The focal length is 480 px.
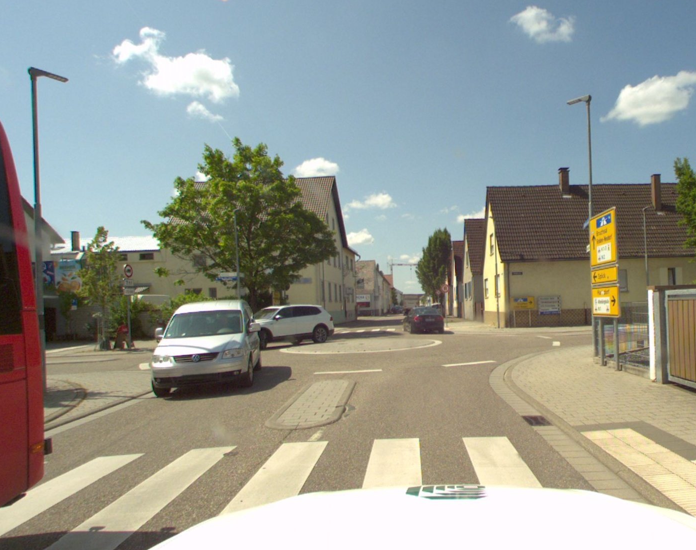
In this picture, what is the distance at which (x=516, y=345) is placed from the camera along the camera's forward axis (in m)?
15.3

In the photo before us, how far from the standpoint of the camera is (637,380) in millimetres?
7629

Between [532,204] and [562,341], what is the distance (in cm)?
1499

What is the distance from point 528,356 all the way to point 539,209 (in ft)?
63.1

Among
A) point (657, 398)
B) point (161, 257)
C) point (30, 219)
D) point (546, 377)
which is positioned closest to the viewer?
point (30, 219)

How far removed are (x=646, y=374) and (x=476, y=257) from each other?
3385 centimetres

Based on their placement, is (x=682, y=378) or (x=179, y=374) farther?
(x=179, y=374)

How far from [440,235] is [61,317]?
51145 mm

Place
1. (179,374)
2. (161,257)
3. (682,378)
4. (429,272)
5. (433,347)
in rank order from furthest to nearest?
1. (429,272)
2. (161,257)
3. (433,347)
4. (179,374)
5. (682,378)

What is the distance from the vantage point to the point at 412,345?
54.3 feet

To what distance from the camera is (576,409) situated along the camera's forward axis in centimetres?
611

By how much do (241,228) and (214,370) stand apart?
19325 mm

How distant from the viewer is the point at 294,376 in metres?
11.1

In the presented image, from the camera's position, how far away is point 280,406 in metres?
7.66

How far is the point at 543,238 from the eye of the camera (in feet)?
89.1

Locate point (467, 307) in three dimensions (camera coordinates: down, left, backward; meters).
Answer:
(3.08, -11.71, -45.38)

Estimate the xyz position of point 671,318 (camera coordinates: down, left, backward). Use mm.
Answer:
(704, -5394, -7203)

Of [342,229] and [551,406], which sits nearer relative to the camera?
[551,406]

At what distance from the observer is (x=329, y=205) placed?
47.1m

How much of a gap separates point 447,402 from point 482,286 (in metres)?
34.3

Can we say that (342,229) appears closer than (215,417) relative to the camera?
No

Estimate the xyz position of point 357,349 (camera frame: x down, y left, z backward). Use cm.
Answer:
(241, -43, -1602)

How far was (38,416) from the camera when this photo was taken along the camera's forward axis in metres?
3.78
